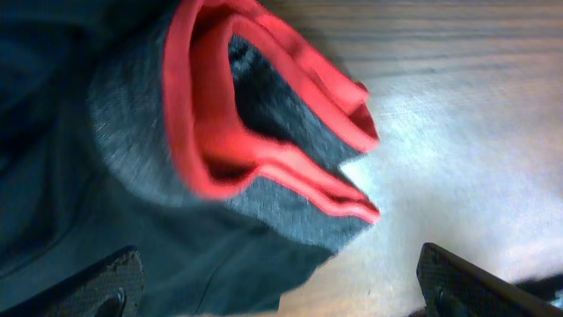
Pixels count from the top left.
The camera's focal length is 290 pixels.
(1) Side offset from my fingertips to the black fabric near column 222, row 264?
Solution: 4.3 centimetres left
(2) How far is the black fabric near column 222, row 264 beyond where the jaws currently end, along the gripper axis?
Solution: 8.0 centimetres
